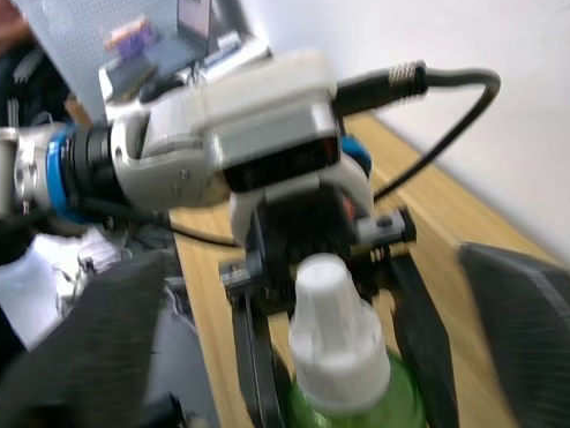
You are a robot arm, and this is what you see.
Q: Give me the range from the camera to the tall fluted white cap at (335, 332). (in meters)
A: around 0.109 m
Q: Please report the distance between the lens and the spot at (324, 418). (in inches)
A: around 4.8 in
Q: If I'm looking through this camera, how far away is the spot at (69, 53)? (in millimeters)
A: around 1028 mm
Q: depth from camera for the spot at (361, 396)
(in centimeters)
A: around 11.5 cm
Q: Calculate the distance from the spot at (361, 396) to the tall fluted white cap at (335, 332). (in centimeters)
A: around 2.1 cm
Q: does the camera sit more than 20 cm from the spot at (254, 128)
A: no
